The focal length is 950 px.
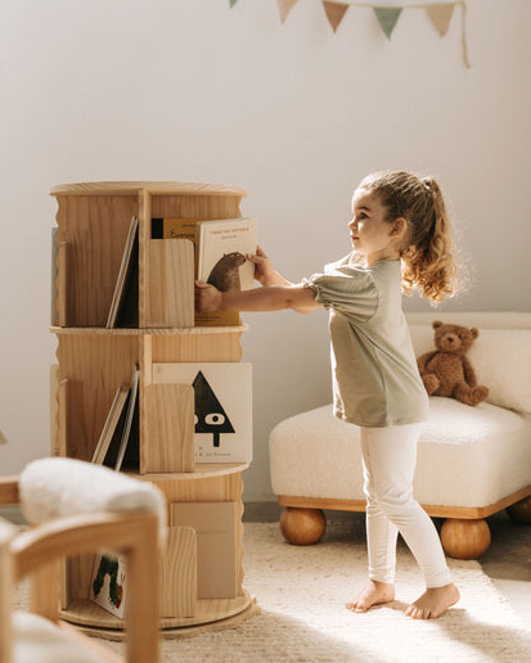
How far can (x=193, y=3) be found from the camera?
3.32m

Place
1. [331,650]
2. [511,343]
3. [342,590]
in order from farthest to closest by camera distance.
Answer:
[511,343] > [342,590] > [331,650]

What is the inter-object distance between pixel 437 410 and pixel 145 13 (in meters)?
1.70

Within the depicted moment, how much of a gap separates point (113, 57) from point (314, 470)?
161 cm

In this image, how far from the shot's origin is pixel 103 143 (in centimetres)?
335

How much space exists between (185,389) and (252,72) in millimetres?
1631

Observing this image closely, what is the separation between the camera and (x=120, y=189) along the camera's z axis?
215 centimetres

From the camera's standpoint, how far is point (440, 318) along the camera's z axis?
3233mm

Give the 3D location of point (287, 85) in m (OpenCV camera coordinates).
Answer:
(0.08, -0.87, 3.35)

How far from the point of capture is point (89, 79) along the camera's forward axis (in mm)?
3336

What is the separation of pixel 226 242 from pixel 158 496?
41.1 inches

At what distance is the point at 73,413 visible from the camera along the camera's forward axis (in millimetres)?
2226

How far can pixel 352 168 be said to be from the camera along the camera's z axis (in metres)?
3.37

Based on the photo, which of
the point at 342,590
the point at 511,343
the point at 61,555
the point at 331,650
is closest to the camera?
the point at 61,555

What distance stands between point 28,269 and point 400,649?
196 cm

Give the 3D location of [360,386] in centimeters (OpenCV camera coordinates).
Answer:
(22, 13, 218)

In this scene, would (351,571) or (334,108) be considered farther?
(334,108)

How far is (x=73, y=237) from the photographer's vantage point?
2229 millimetres

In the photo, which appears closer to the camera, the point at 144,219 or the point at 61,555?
the point at 61,555

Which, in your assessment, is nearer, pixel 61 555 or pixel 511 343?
pixel 61 555

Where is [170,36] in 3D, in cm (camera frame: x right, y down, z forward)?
(-33, -103, 333)

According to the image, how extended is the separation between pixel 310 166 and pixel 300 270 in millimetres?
371

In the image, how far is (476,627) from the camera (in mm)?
2147
